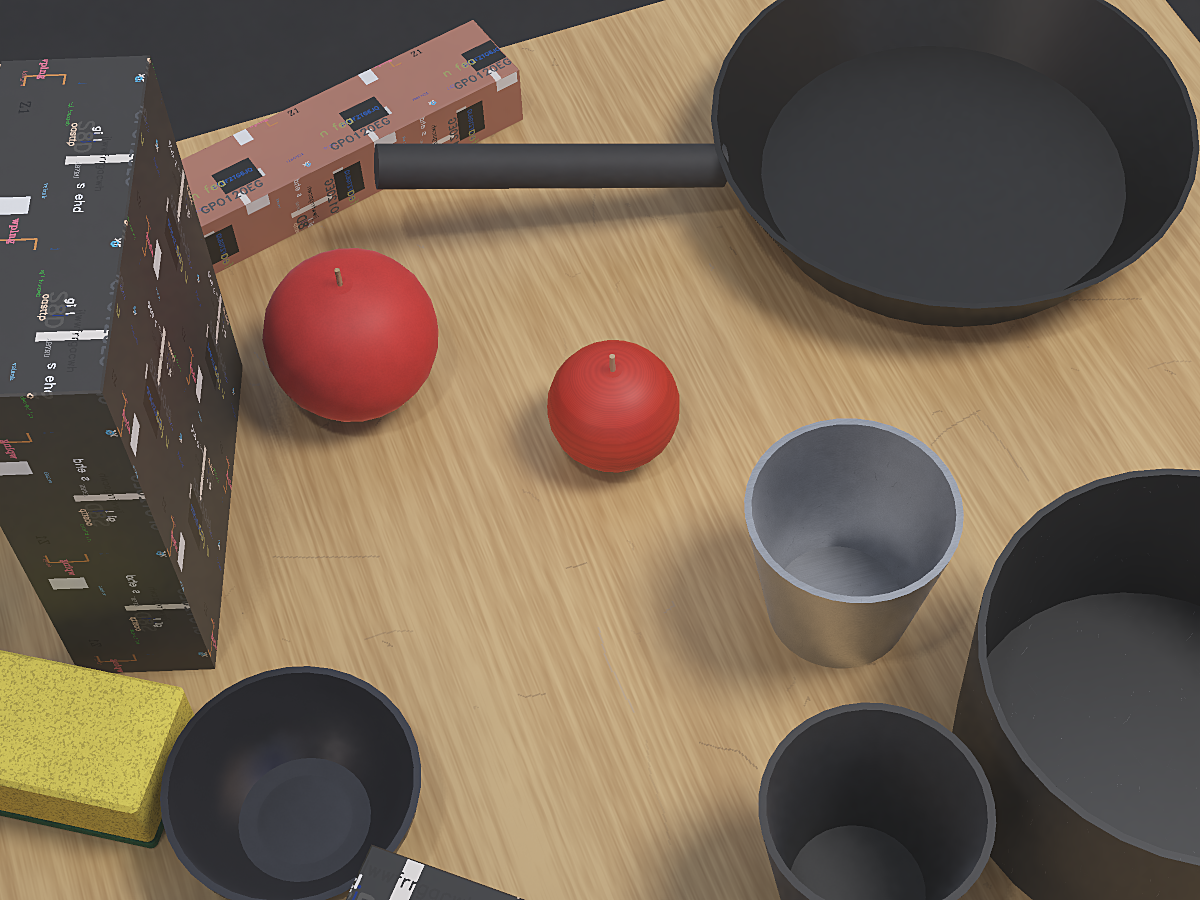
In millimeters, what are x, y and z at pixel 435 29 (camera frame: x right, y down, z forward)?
(-165, -423, 1916)

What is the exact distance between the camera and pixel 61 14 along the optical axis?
194.0cm

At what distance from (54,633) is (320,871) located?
0.17 metres

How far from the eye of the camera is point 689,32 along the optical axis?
1048 mm

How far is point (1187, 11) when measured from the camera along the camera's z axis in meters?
1.91

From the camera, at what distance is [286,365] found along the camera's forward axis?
861mm

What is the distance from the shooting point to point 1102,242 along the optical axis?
0.95 m

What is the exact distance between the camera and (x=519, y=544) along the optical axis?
34.10 inches

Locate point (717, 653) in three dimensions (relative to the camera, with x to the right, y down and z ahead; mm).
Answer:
(51, 89, 833)

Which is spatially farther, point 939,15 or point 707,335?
point 939,15

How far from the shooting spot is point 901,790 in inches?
29.73

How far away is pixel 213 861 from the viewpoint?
766mm

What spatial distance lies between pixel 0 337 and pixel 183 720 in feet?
0.64

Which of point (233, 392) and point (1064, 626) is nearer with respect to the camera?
point (1064, 626)

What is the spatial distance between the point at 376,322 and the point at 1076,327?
341 mm

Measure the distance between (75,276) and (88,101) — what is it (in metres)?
0.09

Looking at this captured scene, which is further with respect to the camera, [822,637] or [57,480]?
[822,637]
